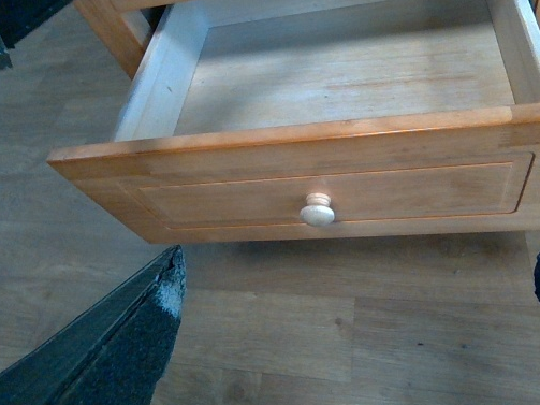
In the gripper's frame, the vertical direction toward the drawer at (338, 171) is down.
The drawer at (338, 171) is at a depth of 28.5 cm.
